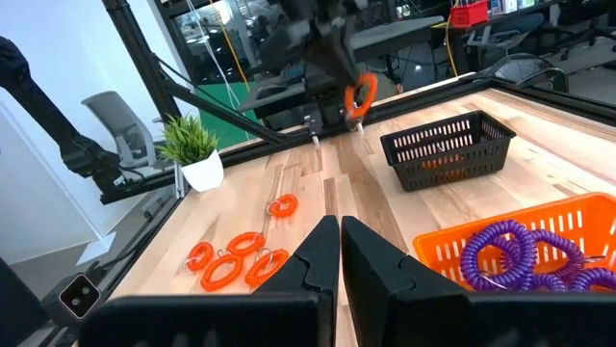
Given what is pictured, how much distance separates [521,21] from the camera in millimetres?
3025

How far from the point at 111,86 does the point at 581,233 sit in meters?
3.840

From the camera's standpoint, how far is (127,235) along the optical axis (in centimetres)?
287.3

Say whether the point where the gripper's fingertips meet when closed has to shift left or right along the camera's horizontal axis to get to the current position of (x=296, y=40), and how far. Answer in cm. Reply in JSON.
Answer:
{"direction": "left", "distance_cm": 2.7}

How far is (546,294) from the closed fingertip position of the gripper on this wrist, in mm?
76

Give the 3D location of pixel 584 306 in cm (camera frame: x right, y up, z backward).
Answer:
(3.1, -1.5, -3.5)

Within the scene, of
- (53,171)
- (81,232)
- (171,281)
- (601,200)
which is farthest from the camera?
(81,232)

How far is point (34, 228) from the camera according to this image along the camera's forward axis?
287.2cm

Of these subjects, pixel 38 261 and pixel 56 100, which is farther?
pixel 38 261

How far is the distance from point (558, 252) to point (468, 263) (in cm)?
8.1

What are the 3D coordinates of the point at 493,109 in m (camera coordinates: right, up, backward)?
(0.348, 0.125, -0.602)

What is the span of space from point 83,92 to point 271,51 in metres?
3.454

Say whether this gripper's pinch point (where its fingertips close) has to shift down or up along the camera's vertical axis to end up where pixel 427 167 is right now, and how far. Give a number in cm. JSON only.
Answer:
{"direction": "up", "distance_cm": 2.7}

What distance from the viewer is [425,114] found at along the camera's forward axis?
0.693 meters

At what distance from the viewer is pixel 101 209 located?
10.022 feet

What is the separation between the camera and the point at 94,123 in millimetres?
3019

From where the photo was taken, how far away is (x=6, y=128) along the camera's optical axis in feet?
8.069

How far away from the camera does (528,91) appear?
595mm

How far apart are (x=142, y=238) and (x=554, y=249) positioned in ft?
1.938

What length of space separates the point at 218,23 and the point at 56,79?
5.782 feet

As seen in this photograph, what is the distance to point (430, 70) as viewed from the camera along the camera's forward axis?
2.943 metres

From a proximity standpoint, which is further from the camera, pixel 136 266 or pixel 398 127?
pixel 398 127

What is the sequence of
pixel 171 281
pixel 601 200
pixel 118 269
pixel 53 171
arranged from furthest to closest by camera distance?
pixel 53 171 > pixel 118 269 > pixel 171 281 > pixel 601 200

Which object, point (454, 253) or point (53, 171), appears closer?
point (454, 253)

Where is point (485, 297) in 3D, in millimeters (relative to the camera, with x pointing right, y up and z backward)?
(19, -14, -35)

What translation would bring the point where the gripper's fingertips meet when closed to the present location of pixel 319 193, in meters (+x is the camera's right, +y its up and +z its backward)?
(-0.002, -0.014, -0.408)

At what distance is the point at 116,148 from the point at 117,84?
74.6 centimetres
